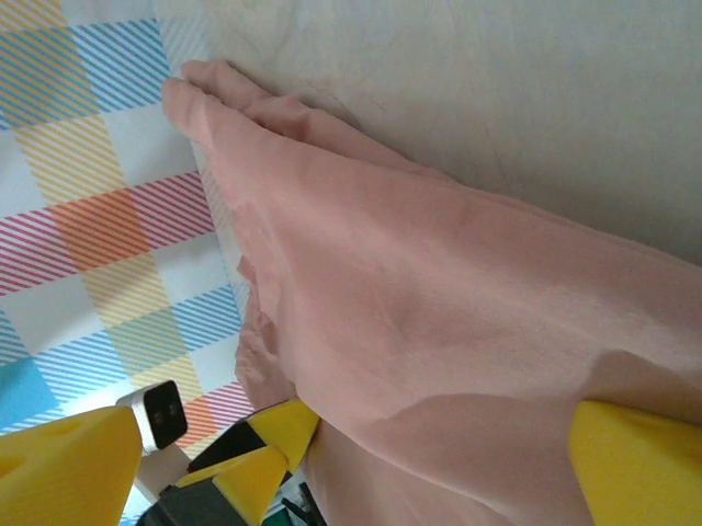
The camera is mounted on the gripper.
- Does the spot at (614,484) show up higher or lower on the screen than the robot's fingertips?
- lower
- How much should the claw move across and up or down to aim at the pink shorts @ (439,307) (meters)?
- right by 0.024 meters, up by 0.010 meters
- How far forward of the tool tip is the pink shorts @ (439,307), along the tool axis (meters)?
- about 0.032 meters
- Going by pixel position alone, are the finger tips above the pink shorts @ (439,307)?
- no
